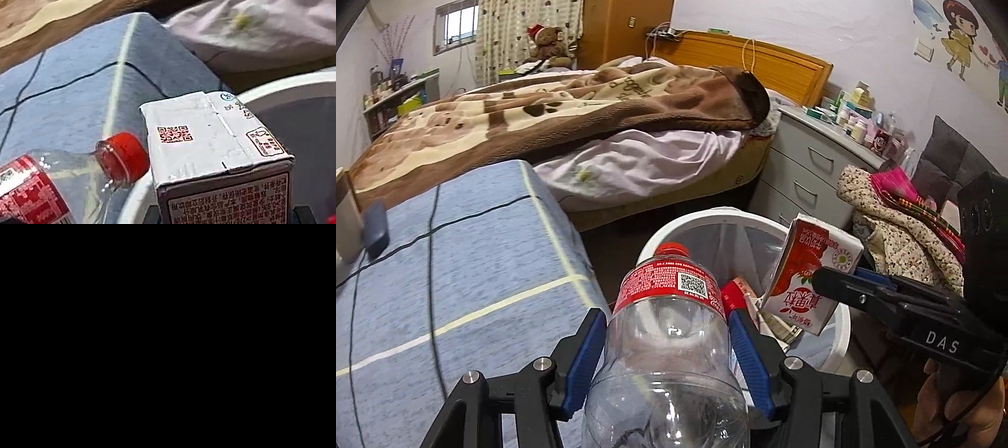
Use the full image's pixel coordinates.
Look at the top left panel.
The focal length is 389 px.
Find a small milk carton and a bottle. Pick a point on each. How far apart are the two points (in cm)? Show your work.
Small milk carton: pixel (226, 209), depth ≈ 9.8 cm
Bottle: pixel (31, 202), depth ≈ 15.6 cm
Offset across the image ≈ 8.8 cm
Depth offset = 15.6 - 9.8 = 5.8 cm
Distance = √(offset across the image² + depth offset²) = √(8.8² + 5.8²) = 10.5 cm
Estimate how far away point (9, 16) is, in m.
1.037
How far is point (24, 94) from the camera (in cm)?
46.9
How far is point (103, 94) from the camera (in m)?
0.387
